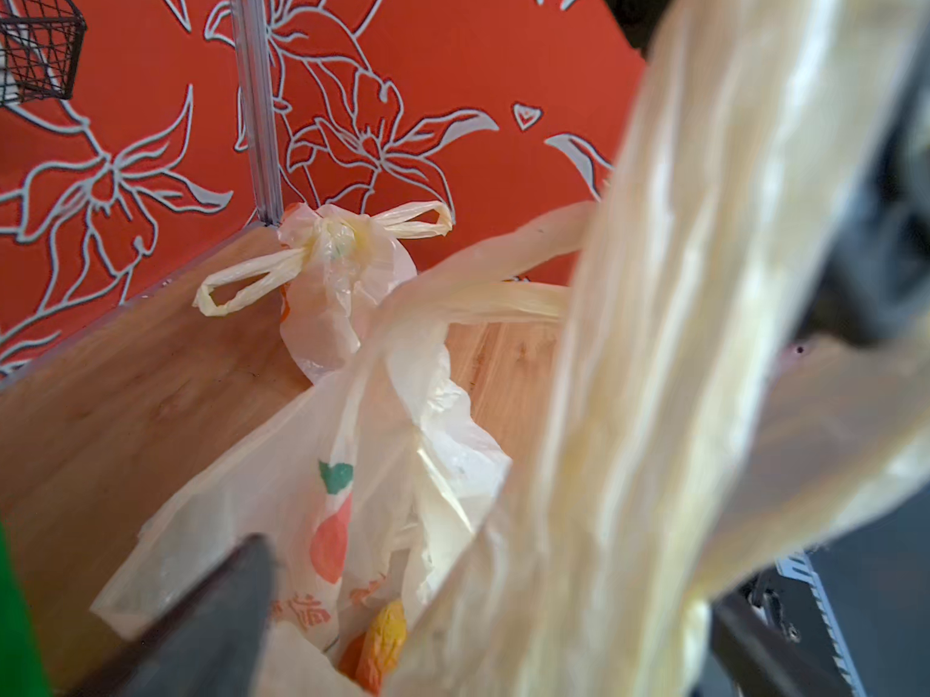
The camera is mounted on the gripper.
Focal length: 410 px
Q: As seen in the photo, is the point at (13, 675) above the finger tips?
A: No.
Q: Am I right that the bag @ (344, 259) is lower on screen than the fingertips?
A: No.
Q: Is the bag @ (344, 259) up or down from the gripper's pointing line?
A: It's down.
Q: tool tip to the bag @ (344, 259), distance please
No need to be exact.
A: About 14 inches straight-line.
